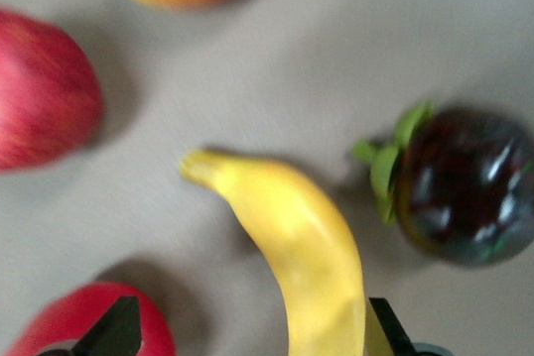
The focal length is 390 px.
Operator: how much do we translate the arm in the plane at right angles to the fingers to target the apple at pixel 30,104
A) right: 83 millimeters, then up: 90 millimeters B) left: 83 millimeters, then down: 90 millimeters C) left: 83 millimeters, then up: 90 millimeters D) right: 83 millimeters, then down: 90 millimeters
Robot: C) left: 83 millimeters, then up: 90 millimeters
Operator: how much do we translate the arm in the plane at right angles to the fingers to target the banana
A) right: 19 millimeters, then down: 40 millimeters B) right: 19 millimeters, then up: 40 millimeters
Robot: B) right: 19 millimeters, then up: 40 millimeters
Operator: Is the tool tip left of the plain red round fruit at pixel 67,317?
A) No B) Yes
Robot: A) No
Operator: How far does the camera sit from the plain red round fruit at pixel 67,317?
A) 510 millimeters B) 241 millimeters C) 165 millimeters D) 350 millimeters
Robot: C) 165 millimeters
